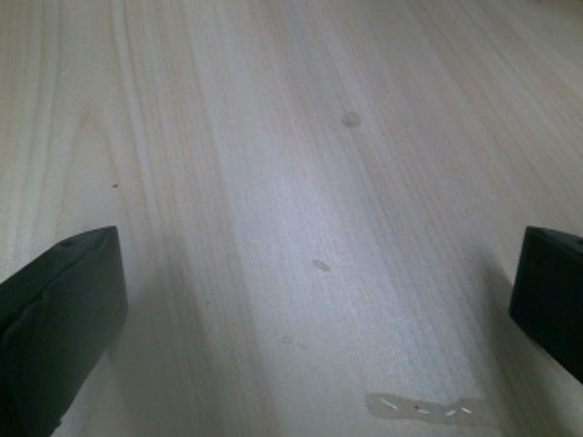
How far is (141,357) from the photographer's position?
9.0 centimetres

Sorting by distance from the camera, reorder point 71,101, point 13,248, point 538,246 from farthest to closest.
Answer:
1. point 71,101
2. point 13,248
3. point 538,246

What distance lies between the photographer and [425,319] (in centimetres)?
9.5

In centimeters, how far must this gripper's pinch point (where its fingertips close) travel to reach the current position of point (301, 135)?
3.2

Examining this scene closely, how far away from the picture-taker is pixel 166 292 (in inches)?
3.83

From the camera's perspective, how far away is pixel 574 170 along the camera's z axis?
116 mm

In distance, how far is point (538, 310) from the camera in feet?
0.254

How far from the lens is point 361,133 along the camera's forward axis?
12.1cm

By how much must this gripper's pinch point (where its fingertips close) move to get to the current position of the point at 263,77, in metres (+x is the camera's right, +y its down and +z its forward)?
(-0.015, -0.053, 0.018)

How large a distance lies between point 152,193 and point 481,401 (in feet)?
0.316

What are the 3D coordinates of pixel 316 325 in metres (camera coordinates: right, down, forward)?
(0.006, 0.025, 0.094)

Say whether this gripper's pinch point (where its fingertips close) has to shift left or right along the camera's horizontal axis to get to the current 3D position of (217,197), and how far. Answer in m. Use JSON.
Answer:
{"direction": "left", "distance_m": 0.027}

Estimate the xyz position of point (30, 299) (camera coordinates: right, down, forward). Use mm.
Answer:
(-37, 11, 54)

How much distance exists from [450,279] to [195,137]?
0.269 feet

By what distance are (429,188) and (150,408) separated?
0.090m

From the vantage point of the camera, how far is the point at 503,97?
12.8cm

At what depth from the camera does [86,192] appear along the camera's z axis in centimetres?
11.0

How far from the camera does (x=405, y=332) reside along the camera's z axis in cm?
9.4

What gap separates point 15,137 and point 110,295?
7.5 cm

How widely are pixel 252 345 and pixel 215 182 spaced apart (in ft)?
0.151

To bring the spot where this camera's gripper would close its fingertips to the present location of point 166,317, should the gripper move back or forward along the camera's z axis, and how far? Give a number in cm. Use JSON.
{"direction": "back", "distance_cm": 1.8}

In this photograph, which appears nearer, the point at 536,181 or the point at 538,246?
the point at 538,246

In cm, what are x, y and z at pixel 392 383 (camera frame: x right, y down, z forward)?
(2.3, 3.7, 8.9)

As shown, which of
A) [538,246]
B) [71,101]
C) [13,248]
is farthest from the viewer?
[71,101]

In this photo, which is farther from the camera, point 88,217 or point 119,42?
point 119,42

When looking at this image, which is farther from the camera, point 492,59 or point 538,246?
point 492,59
